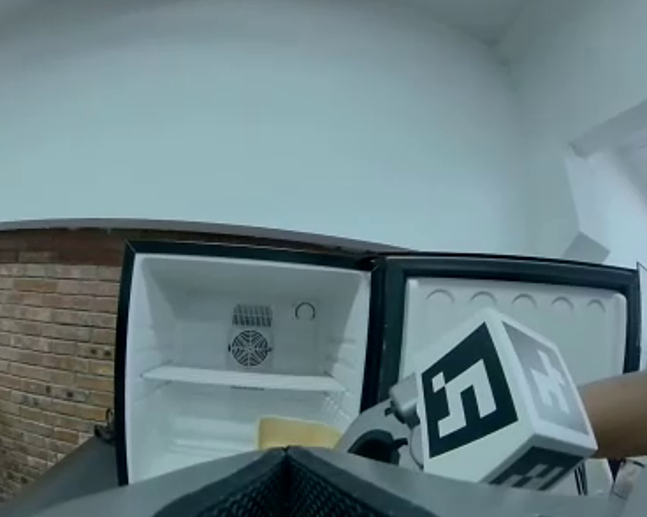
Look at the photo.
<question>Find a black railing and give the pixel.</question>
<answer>Black railing not visible.</answer>
<question>Can you tell me which is farther away, the surface at (x=375, y=241) or the fridge seen at (x=239, y=343)?</question>
<answer>The surface at (x=375, y=241).</answer>
